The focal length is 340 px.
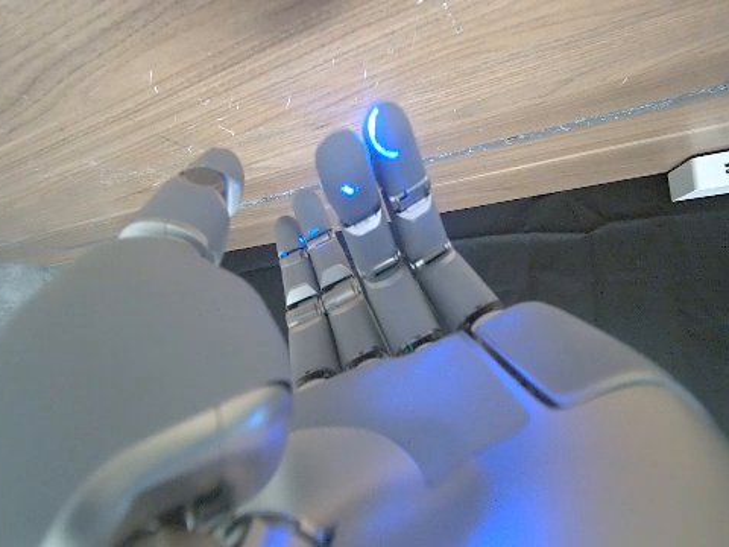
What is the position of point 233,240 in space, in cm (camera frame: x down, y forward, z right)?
(-6.4, 73.6, -28.6)

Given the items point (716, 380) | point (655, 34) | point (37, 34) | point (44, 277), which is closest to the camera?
point (37, 34)

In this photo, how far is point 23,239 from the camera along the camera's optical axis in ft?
1.929

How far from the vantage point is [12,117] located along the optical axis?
263 mm

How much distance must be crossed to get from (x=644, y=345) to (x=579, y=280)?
0.410ft

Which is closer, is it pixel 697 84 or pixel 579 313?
pixel 697 84

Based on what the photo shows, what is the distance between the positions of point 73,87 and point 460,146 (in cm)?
34.8

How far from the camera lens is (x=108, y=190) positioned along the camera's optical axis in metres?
0.418

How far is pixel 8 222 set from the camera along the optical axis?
1.626 feet

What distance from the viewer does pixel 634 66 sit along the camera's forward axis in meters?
0.275

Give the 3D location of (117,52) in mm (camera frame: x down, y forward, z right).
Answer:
(-127, 212, -154)

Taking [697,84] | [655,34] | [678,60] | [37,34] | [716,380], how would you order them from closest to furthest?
1. [37,34]
2. [655,34]
3. [678,60]
4. [697,84]
5. [716,380]

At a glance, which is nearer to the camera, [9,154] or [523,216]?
[9,154]

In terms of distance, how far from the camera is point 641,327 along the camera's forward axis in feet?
1.746

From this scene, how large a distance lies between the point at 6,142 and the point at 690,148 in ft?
2.490

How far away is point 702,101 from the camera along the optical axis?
13.38 inches

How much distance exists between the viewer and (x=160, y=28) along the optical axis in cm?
19.8

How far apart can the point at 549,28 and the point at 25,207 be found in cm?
61.2

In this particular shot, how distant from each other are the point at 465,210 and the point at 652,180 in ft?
0.942

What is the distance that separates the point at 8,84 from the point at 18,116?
43 mm

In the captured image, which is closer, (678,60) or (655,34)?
(655,34)

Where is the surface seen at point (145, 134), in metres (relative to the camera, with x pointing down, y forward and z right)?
(-0.114, 0.304, -0.197)

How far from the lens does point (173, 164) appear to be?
1.196ft
